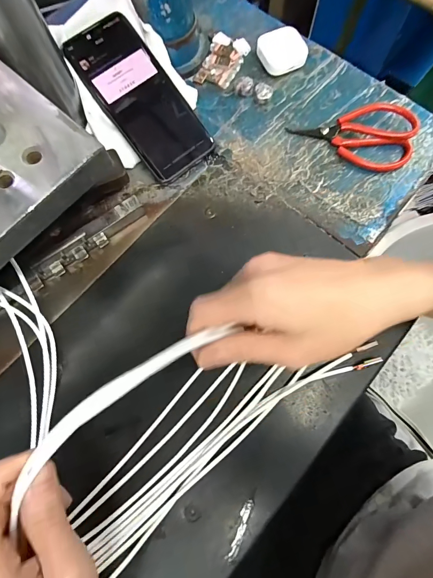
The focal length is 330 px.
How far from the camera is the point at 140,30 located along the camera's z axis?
13.32 inches

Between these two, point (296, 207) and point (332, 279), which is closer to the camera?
point (332, 279)

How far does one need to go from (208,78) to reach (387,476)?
55.9 cm

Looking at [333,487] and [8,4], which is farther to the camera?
[333,487]

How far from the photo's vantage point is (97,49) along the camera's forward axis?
0.33 meters

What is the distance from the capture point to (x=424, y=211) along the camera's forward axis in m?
1.07

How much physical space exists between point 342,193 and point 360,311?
192 mm

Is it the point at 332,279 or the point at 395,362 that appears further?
the point at 395,362

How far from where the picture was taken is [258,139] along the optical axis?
0.36 m

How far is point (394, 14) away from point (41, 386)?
140.0cm

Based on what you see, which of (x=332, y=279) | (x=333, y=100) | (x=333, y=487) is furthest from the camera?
(x=333, y=487)

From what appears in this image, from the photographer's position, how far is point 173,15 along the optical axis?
0.34 m

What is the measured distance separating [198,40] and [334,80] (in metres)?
0.16

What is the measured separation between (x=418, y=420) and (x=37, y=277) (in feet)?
3.29

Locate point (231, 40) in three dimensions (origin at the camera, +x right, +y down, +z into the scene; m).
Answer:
(0.018, -0.293, 0.393)

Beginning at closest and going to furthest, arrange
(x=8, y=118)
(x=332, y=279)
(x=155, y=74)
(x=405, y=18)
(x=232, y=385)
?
(x=332, y=279)
(x=8, y=118)
(x=232, y=385)
(x=155, y=74)
(x=405, y=18)

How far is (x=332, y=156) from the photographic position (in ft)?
1.17

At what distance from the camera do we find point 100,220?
32.1cm

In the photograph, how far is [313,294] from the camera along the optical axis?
0.631 feet

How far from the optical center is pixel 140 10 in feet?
1.08

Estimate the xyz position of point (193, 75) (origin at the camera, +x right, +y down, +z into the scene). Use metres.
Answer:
(-0.026, -0.248, 0.387)

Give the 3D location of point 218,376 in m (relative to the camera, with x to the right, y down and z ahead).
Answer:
(0.002, 0.078, 0.297)

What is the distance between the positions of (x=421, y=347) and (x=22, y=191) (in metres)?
1.18
